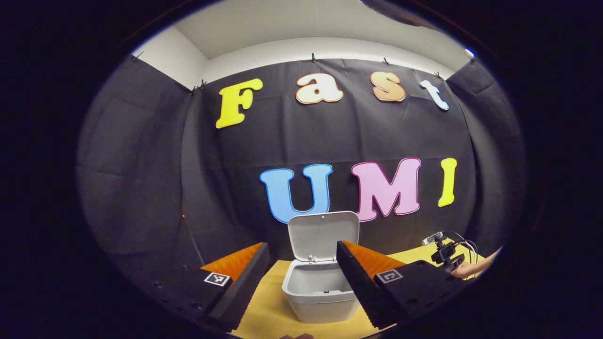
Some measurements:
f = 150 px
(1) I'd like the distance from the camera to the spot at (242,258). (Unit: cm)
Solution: Approx. 10.0cm.
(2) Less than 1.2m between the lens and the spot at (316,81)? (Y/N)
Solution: Y.
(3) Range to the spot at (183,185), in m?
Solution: Approx. 0.621m.
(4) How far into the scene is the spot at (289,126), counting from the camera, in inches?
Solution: Approx. 26.5in.
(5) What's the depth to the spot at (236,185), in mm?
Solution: Approx. 718mm.
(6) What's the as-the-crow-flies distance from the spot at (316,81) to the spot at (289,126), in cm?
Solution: Approx. 33.4cm.
